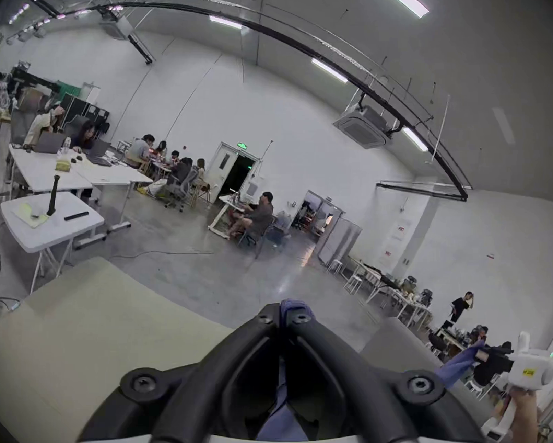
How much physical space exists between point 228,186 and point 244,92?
11.276 ft

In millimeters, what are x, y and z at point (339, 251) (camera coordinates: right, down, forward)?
(2154, 1029, 6469)

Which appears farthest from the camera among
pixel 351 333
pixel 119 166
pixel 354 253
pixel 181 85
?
pixel 354 253

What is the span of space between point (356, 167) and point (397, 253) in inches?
149.23

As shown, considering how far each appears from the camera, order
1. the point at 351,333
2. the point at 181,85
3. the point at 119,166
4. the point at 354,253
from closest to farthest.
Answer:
the point at 119,166 → the point at 351,333 → the point at 181,85 → the point at 354,253

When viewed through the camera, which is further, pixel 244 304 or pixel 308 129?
pixel 308 129

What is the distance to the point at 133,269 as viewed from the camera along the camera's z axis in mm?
1641

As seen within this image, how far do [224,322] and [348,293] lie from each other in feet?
13.33

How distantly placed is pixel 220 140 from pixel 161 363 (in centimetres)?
667.7

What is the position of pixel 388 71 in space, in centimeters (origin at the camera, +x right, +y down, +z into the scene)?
(260.3, -351.7, 317.2)

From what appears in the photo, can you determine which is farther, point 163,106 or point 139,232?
point 163,106

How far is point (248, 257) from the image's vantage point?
3.94 m

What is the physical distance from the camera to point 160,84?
5.35 metres

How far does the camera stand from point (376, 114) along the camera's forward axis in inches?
115.85

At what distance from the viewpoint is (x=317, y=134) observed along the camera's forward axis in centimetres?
654.1

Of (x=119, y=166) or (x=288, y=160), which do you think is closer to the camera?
(x=119, y=166)

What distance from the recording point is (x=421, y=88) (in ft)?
9.86

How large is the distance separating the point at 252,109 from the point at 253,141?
1198 mm

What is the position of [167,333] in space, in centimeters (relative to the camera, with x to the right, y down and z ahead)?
(-55.3, 56.8, 79.1)

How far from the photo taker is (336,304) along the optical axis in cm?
377.6

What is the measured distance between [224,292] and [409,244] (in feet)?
23.31

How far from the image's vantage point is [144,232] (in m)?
2.42

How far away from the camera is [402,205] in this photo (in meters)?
7.56
